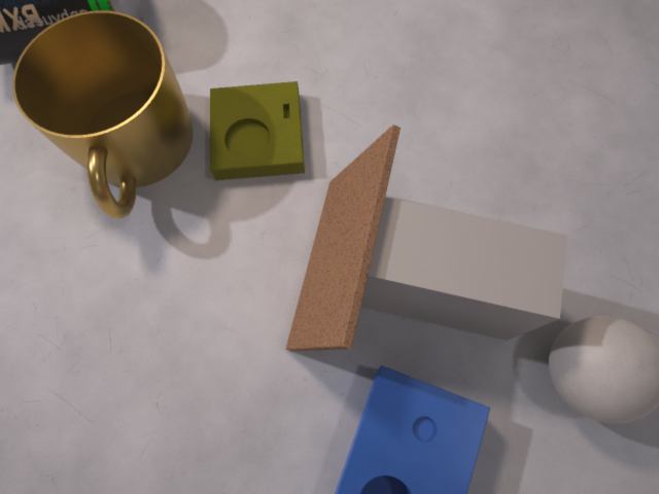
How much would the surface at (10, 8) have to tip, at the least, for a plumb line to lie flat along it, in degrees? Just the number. 38
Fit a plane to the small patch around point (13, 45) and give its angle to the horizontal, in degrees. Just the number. 89
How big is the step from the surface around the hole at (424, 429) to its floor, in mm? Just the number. 3
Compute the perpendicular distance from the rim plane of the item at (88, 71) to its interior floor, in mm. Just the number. 71
